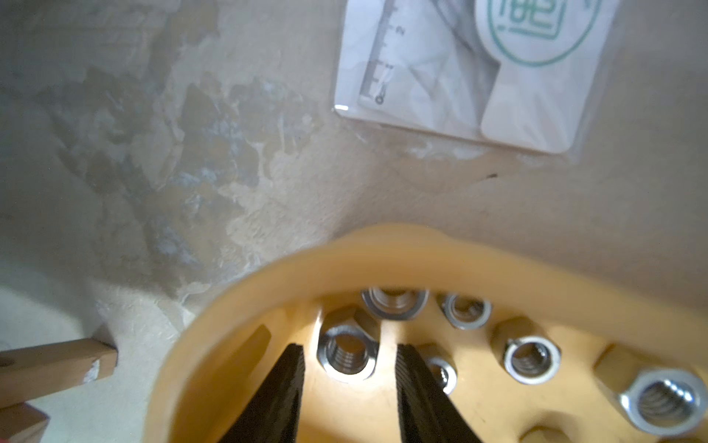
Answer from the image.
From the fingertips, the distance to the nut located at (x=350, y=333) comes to 12mm.
